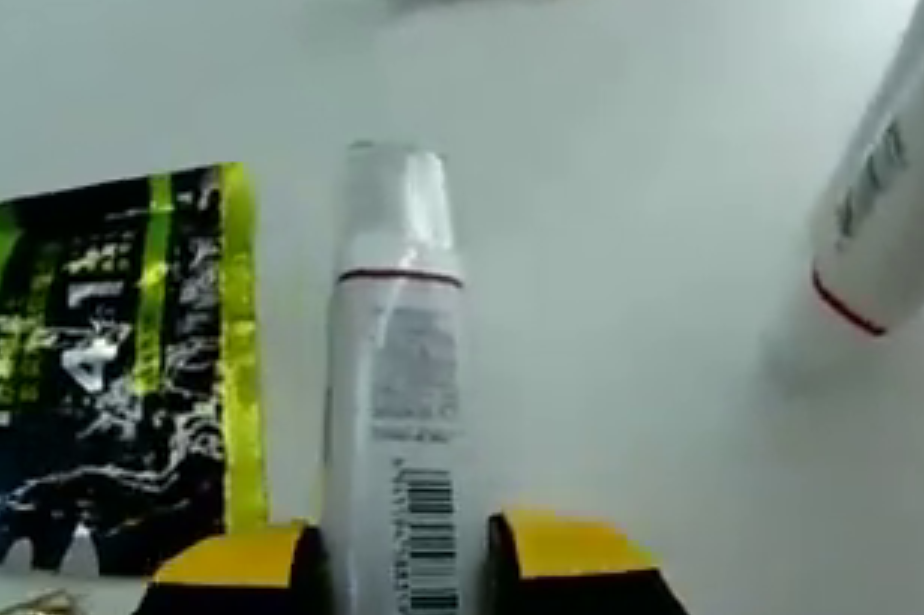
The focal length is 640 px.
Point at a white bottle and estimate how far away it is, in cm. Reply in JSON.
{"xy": [403, 505], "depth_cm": 10.1}
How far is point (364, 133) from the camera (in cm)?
19.8
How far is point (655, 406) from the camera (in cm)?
13.7
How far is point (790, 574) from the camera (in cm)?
10.8
